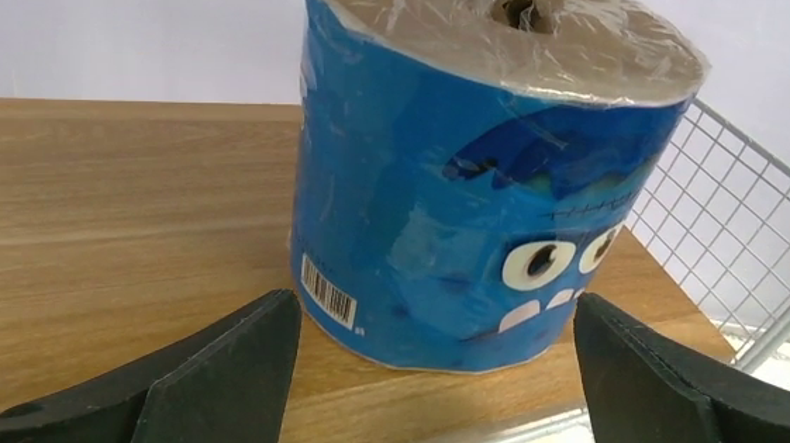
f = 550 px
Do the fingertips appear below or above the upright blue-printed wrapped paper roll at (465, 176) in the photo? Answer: Below.
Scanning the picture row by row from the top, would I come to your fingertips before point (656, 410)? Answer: Yep.
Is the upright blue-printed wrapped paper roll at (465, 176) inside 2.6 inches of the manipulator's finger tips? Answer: Yep.
